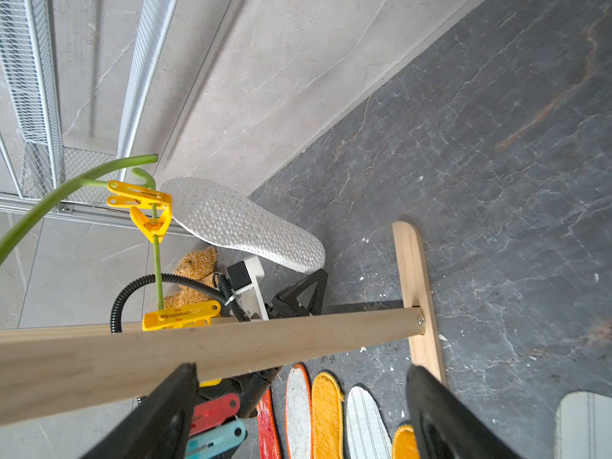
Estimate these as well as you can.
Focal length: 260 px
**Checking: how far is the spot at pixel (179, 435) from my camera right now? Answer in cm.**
The range from the camera to the spot at pixel (179, 435) is 8.2 centimetres.

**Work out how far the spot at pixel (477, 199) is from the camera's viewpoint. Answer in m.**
The distance between the lens and the spot at pixel (477, 199) is 0.275 metres.

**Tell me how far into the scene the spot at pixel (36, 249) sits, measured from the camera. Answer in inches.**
The z-distance from the camera to the spot at pixel (36, 249) is 25.9 inches.

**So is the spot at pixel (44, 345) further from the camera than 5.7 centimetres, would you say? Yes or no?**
Yes

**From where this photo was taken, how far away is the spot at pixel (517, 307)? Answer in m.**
The camera is separated from the spot at pixel (517, 307) by 0.238 metres.

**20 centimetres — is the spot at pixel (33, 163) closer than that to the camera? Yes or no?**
No

